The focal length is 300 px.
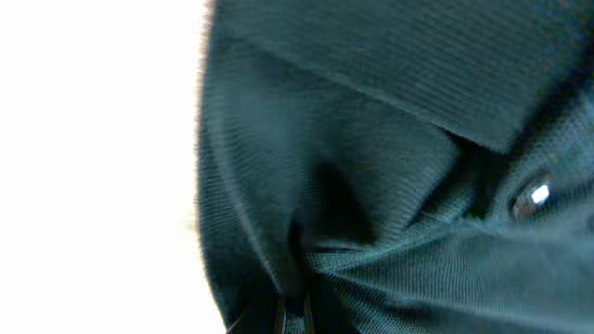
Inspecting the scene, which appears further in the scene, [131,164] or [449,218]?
[449,218]

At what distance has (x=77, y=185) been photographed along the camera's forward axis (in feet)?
0.234

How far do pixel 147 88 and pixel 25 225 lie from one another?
0.054 meters

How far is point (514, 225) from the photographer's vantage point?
10.6 cm

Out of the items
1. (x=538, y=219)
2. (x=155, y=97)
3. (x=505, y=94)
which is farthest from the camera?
(x=538, y=219)

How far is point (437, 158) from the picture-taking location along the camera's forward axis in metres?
0.091

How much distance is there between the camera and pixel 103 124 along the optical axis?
65mm

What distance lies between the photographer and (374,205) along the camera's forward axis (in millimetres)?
92

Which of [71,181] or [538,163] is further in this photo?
[538,163]

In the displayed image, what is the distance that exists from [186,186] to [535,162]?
0.342ft

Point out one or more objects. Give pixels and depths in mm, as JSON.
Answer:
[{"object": "shirt", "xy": [390, 186], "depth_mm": 89}, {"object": "button", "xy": [533, 197], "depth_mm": 101}]

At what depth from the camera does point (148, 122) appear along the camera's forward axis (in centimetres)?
6.5

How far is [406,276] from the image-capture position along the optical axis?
10.6 cm

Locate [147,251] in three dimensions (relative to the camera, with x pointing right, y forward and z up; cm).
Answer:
(-4.4, 8.8, -2.5)

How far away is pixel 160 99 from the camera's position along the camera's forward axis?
0.205 ft

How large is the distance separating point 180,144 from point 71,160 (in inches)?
1.00

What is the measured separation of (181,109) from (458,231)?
0.314 ft

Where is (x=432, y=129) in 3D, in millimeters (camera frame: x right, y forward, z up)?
(39, 87, 11)
